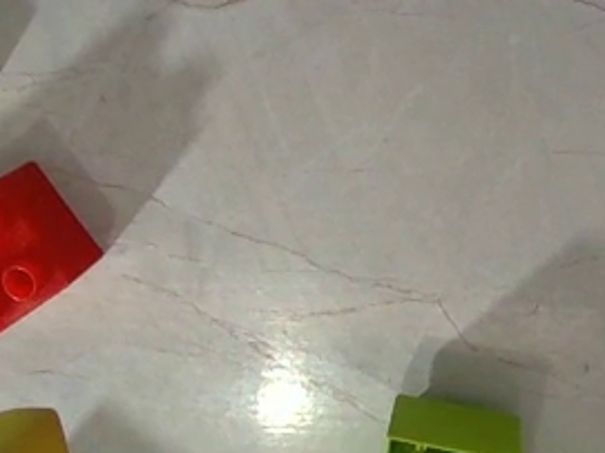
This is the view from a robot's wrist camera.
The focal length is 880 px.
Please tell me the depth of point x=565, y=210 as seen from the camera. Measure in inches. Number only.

8.1

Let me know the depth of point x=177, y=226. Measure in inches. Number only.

9.1

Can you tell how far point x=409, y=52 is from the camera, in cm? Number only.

20.2

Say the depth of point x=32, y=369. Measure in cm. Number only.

25.5

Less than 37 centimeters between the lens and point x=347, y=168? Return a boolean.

True

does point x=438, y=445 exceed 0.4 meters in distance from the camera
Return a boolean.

False

